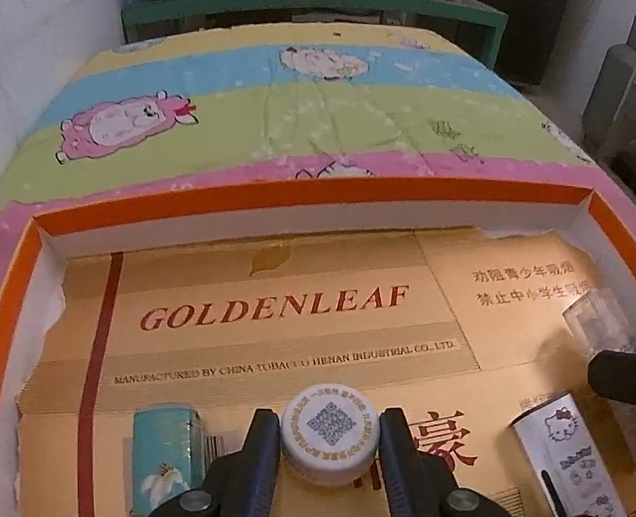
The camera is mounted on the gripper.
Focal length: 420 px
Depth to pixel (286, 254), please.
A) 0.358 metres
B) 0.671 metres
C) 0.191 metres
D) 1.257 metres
C)
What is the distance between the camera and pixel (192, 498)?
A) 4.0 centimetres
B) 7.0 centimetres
B)
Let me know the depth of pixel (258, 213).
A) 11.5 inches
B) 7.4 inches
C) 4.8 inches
B)
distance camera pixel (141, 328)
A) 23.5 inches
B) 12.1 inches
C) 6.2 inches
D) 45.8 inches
C)
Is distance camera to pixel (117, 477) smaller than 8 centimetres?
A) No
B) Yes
A)
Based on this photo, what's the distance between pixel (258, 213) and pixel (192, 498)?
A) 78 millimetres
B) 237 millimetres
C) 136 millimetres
C)
